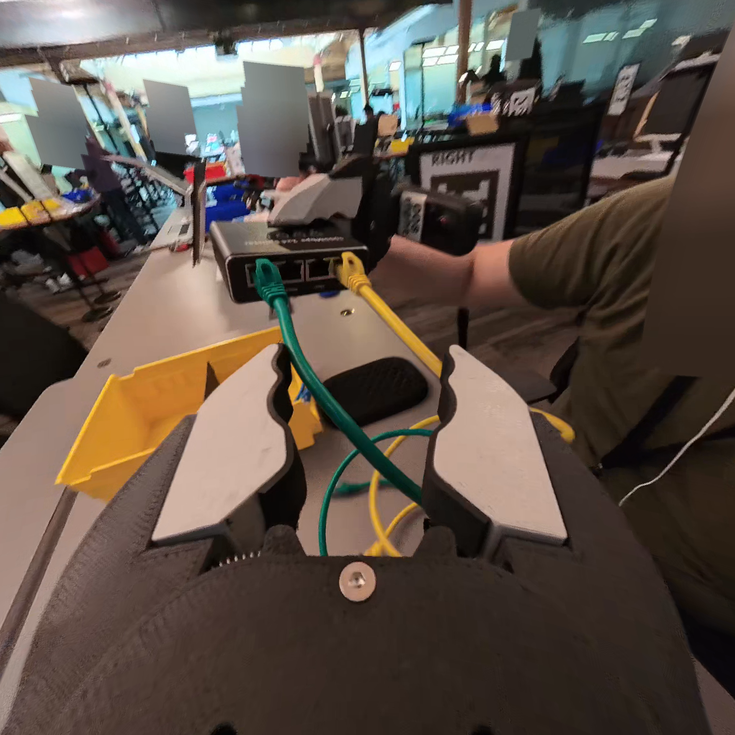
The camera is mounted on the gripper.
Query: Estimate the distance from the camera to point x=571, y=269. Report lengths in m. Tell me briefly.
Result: The depth of point x=571, y=269 is 0.371 metres.
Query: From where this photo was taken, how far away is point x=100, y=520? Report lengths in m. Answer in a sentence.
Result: Seen from the camera, point x=100, y=520 lies at a depth of 0.063 metres.
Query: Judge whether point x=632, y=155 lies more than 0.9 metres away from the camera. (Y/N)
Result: Y.
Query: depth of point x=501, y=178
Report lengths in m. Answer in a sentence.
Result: From the look of it, point x=501, y=178 is 0.669 metres from the camera.
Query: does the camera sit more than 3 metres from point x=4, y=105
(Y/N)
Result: Y.
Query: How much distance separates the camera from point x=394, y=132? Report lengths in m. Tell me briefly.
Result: Along the camera's viewing axis, point x=394, y=132 is 4.649 metres out.
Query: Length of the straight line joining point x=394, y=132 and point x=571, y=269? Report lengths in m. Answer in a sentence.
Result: A straight line from point x=394, y=132 to point x=571, y=269 would be 5.481 metres long.
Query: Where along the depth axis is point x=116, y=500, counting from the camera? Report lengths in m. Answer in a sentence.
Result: The distance between the camera and point x=116, y=500 comes out to 0.066 metres.
